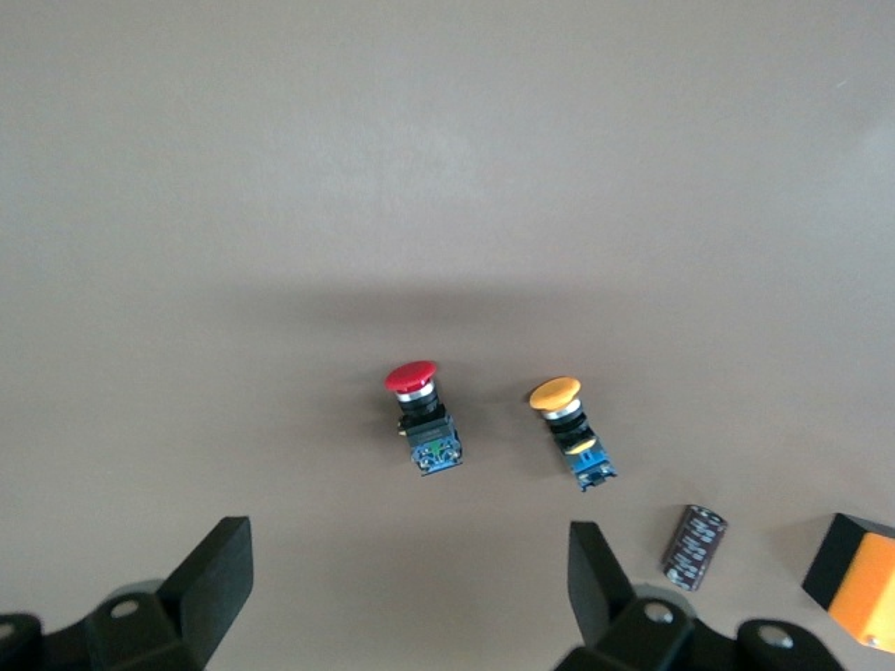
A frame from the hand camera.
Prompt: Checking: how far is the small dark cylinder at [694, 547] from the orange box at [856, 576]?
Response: 5.1 inches

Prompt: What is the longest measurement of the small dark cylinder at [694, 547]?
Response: 2.6 inches

